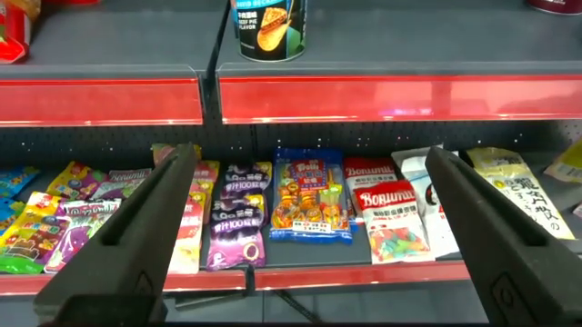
Operator: 10 inches — is the spot at pixel <239, 178> closer than that to the camera?
Robot: no
Operator: Give me the depth of the spot at pixel <477, 128>. [inches] No need to be exact. Number only.
Robot: 29
Operator: What's the distance from my viewpoint to the spot at pixel <108, 14>, in inches? No need to be exact. Number only.
Robot: 14
Operator: what is the distance from camera to the spot at pixel <12, 213> minus the distance to the spot at pixel <511, 29>
[inches] No need to be exact. Number only.
Robot: 12
